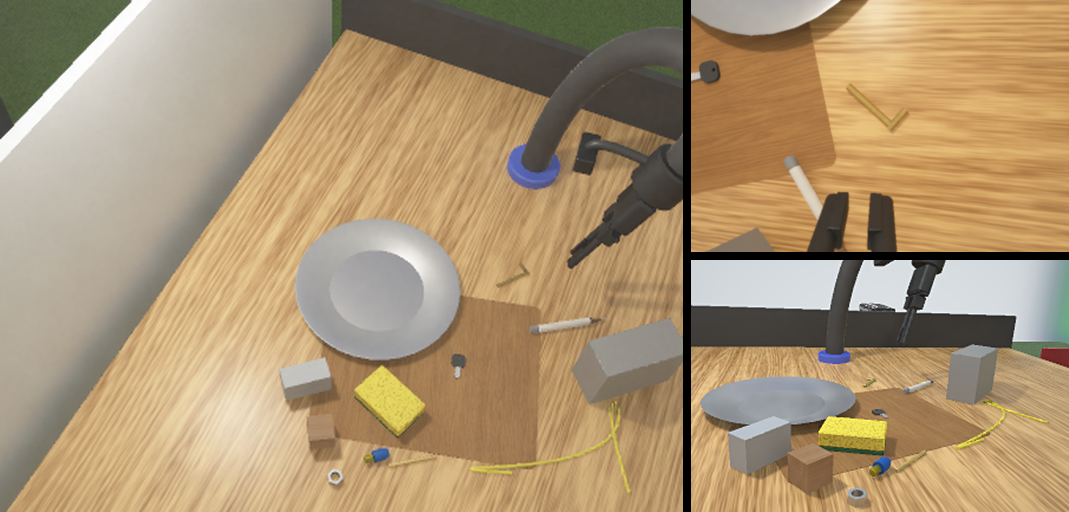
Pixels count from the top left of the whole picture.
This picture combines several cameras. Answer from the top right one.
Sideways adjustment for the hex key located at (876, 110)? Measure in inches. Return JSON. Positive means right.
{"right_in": 0.4}
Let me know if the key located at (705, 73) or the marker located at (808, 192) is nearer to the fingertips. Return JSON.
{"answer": "marker"}
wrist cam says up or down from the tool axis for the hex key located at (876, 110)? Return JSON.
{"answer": "up"}
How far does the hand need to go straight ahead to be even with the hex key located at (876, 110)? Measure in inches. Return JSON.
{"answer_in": 3.9}
